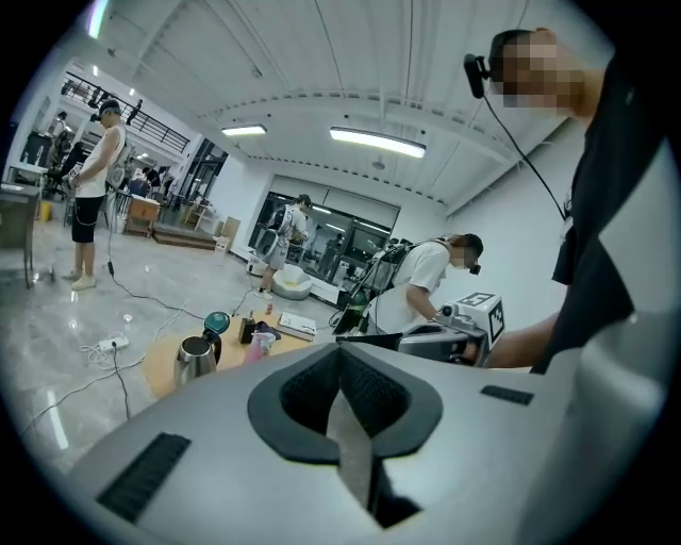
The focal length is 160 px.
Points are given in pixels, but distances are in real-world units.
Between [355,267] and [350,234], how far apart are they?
760mm

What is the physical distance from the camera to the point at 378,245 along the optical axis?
3481mm

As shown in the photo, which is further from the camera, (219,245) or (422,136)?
(219,245)

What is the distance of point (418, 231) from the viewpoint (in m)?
3.042

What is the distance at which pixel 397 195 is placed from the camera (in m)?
3.108

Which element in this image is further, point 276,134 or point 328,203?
point 328,203

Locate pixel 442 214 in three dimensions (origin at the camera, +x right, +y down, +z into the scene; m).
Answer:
(2.131, -1.105, 2.895)

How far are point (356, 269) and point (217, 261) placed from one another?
306.7 cm

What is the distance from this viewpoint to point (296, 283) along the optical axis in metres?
3.144

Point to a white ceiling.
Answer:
[319,64]

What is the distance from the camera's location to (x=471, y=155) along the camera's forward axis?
1.405m

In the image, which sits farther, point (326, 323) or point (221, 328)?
point (326, 323)

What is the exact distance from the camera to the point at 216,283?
82.72 inches

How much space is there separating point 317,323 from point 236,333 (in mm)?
1700

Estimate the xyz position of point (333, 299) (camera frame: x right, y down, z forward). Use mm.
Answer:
(-110, 675, 3369)

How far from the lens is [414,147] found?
1.432 metres

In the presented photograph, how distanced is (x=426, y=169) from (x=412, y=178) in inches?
15.87

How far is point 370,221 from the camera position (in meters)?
3.458
